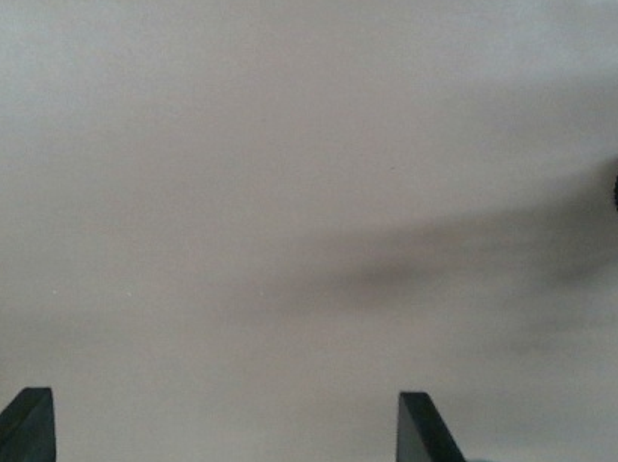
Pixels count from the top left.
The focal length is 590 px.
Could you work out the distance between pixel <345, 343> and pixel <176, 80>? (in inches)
Pixel <176, 80> lies at a distance from pixel <345, 343> of about 12.2 inches.
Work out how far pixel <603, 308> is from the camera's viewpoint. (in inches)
Measured from the camera, pixel <603, 308> is 23.9 inches away.
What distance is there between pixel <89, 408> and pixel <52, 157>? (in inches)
Going straight from pixel <89, 408> to pixel <52, 157> covers 10.5 inches.
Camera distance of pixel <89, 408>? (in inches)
The estimated depth of pixel <89, 408> from the camera is 24.1 inches.
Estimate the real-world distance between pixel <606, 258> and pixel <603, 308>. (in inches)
The distance of pixel <606, 258> from pixel <603, 308> is about 2.0 inches.
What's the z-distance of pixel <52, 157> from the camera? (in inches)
The distance between the lens and pixel <52, 157> is 21.5 inches.
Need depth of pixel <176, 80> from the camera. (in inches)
The camera's distance to pixel <176, 80> comes out to 21.1 inches.
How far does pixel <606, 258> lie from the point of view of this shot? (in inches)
Pixel <606, 258> sits 23.4 inches from the camera.
